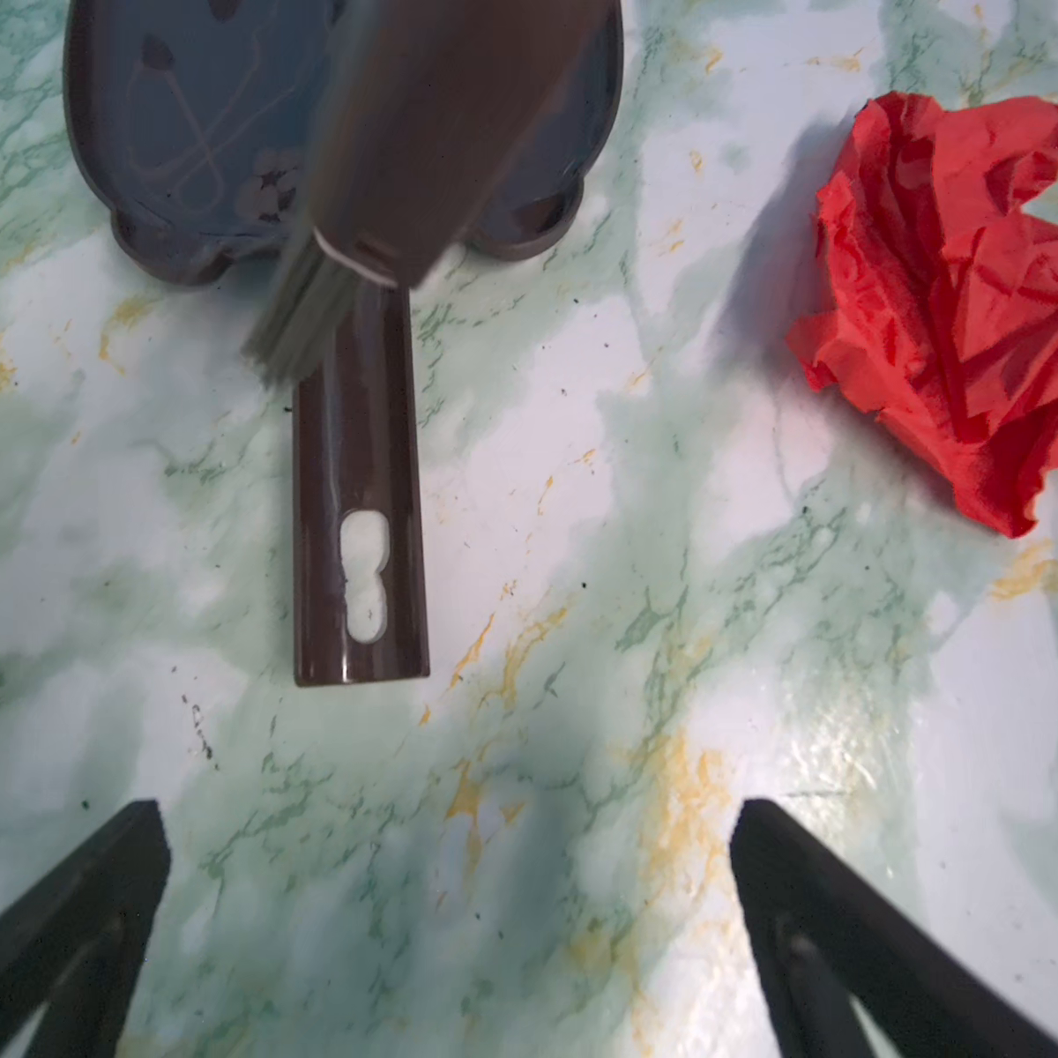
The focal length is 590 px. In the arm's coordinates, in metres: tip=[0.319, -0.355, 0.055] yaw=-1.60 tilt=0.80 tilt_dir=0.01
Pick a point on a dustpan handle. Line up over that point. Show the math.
Dustpan handle: at (358, 549)
Going straight down, the gripper lands at: (445, 795)
Error right in the picture ≈ -0.022 m
Error up in the picture ≈ 0.053 m
Picture right, in the arm's axes = (cos(yaw), sin(yaw)) = (cos(-1.60), sin(-1.60)) = (-0.029, -1.000)
Picture up, in the arm's axes = (-sin(yaw), cos(yaw)) = (1.000, -0.029)
Move = error right * picture right + error up * picture up = -0.022 * (-0.029, -1.000) + 0.053 * (1.000, -0.029) = (0.054, 0.020) m
Goal = tip + move = (0.319, -0.355) + (0.054, 0.020) = (0.373, -0.335) m
Distance to move = sqrt(0.054^2 + 0.020^2) = 0.058 m
Lined up to begin with (within 0.02 m)? 0.058 >= 0.02, so no
